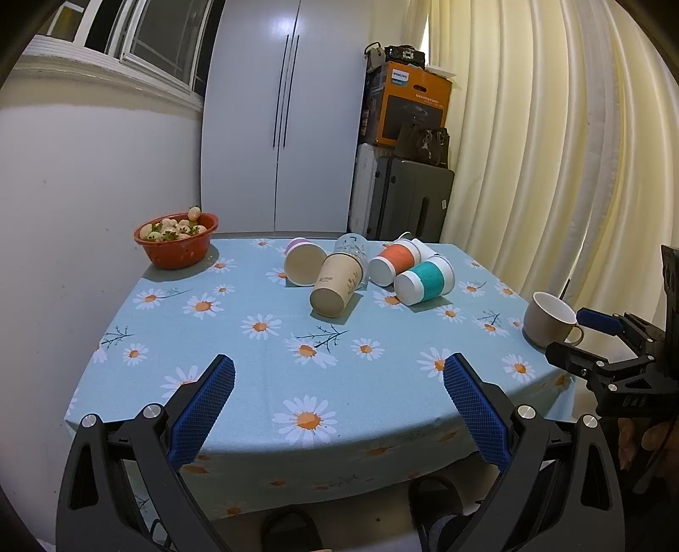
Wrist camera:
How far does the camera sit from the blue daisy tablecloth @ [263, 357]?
29.3 centimetres.
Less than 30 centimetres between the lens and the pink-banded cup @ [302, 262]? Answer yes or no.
No.
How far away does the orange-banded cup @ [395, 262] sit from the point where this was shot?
45.4 centimetres.
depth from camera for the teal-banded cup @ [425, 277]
40.9 centimetres.
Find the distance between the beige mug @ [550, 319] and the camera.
31.6 centimetres.
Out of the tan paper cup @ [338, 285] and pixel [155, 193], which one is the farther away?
Pixel [155, 193].
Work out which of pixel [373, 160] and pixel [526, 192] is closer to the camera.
Pixel [526, 192].
